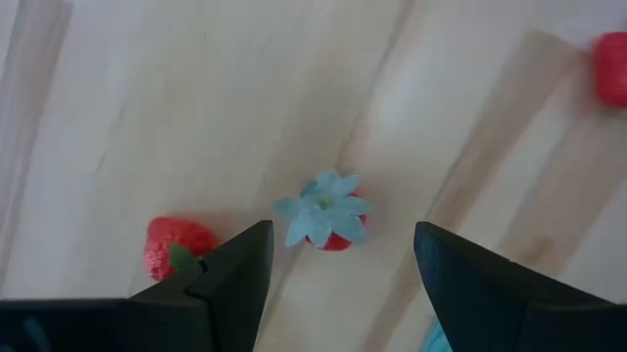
Query: With col = int(2 * x / width), which index would the green leaf get, column 1 or column 0?
Result: Column 0
Query: Does a leftward nudge carry the red strawberry at pixel column 170, row 230 toward the centre or away from the centre of the image?
Result: Away from the centre
